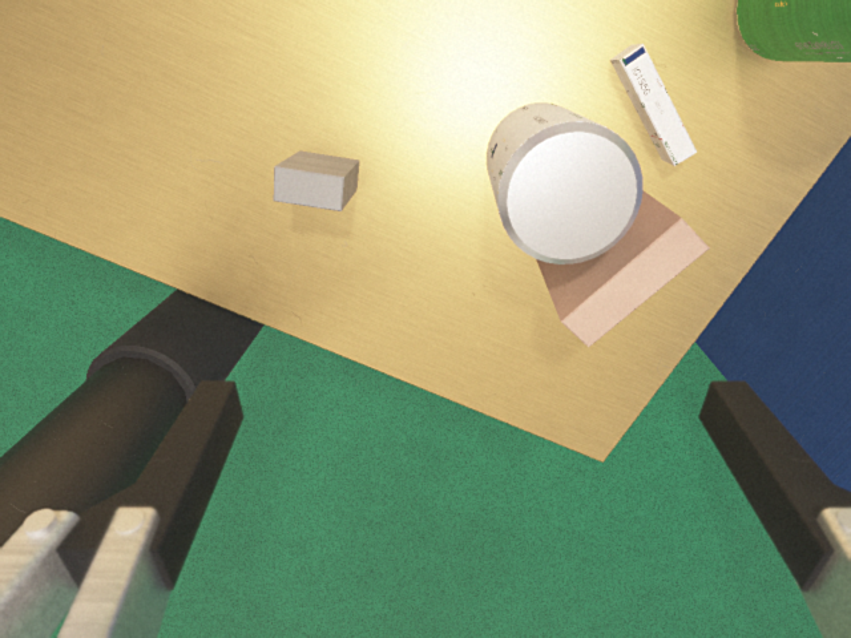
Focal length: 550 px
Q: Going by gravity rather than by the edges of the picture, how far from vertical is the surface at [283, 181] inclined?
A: Approx. 90°.
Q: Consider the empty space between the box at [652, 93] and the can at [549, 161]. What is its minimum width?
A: Approx. 3.2 centimeters.
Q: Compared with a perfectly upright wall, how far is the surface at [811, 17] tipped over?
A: Approx. 0°.
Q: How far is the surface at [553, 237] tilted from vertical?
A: Approx. 90°.
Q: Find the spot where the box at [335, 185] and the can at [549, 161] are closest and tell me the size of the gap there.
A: Approx. 8.3 centimeters.
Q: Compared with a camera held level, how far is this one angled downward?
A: Approx. 64°.
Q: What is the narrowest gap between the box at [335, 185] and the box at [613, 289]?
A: Approx. 13.3 centimeters.
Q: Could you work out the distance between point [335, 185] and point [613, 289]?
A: Approx. 16.4 centimeters.
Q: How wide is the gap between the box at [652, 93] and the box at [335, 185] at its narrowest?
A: Approx. 16.7 centimeters.
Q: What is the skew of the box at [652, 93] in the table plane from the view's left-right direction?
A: Approx. 55°.
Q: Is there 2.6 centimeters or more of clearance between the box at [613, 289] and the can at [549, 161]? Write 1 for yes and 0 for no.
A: 0
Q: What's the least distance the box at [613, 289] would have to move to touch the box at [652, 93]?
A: Approx. 2.3 centimeters.
